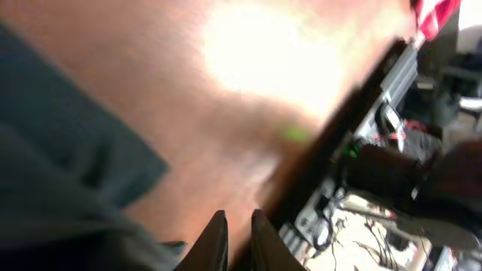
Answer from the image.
What planar nudge makes the fingers point straight at the dark cloth seen at (x=68, y=165)? (Unit: millimetres) No need to be exact.
89 mm to the left and 3 mm up, roughly.
what's the forward distance to the dark cloth seen at (x=68, y=165) from the fingertips along the tool axis
(Unit: millimetres) No need to be exact.
Around 35 mm forward.
